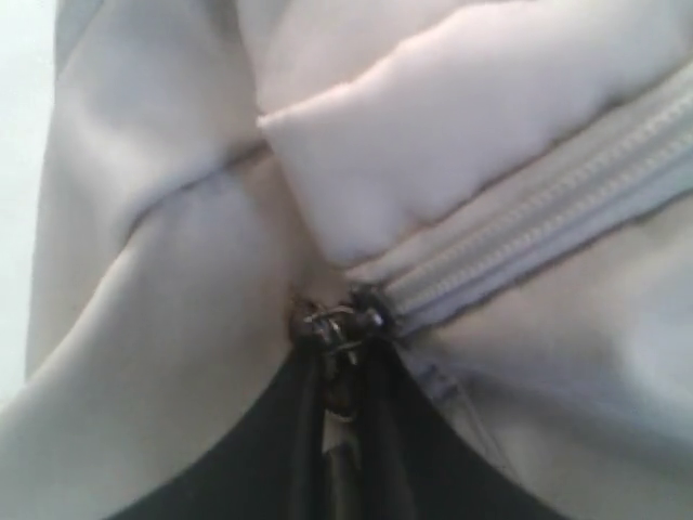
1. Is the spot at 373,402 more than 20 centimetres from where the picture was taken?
no
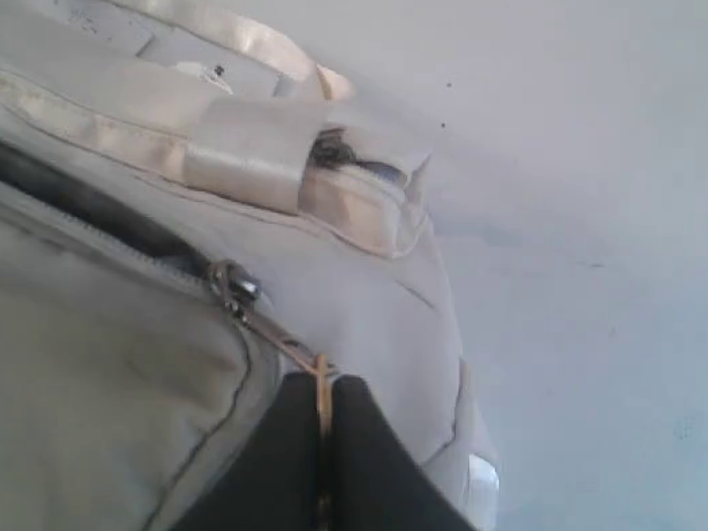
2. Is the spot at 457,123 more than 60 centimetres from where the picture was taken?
no
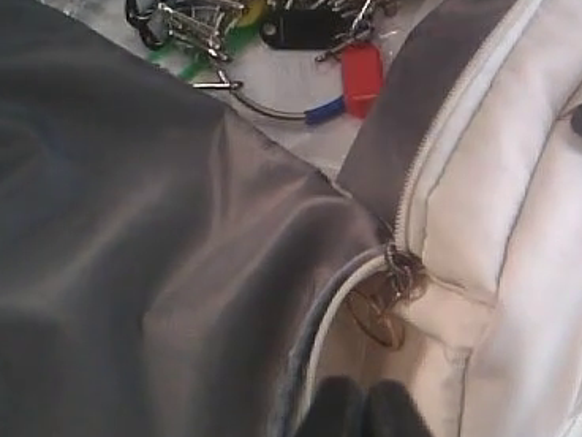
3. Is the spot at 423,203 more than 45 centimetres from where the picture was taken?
no
